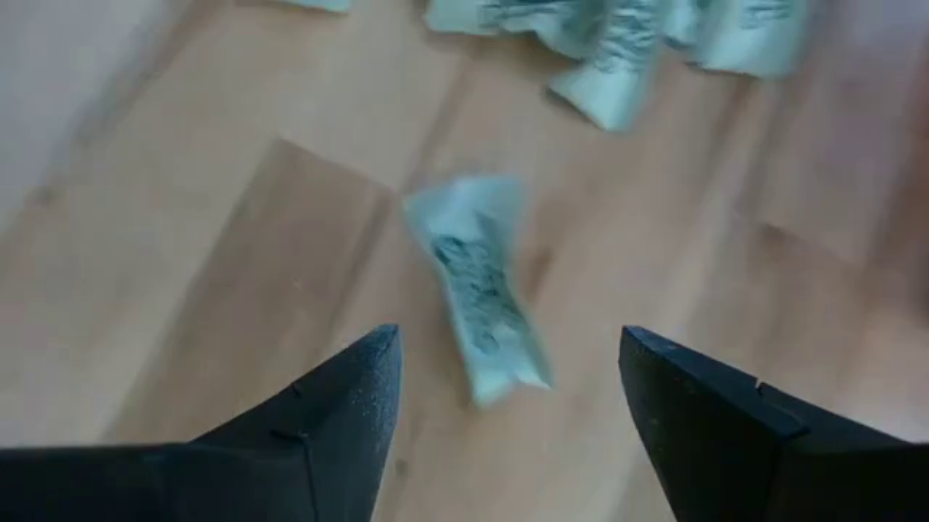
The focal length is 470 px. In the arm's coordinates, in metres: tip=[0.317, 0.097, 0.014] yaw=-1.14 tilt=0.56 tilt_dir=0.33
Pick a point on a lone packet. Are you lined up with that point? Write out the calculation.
Lone packet: pixel (479, 303)
Where the gripper would land: (506, 344)
Offset right in the picture: about -0.007 m
Offset up in the picture: about 0.011 m
Picture right, in the arm's axes = (cos(yaw), sin(yaw)) = (cos(-1.14), sin(-1.14)) = (0.418, -0.909)
Picture up, in the arm's axes = (-sin(yaw), cos(yaw)) = (0.909, 0.418)
Move = offset right * picture right + offset up * picture up = -0.007 * (0.418, -0.909) + 0.011 * (0.909, 0.418) = (0.007, 0.011) m
Target = tip + move = (0.317, 0.097) + (0.007, 0.011) = (0.324, 0.108) m
Distance to move = sqrt(0.007^2 + 0.011^2) = 0.013 m
Lined up (within 0.02 m)? 0.013 < 0.02, so yes
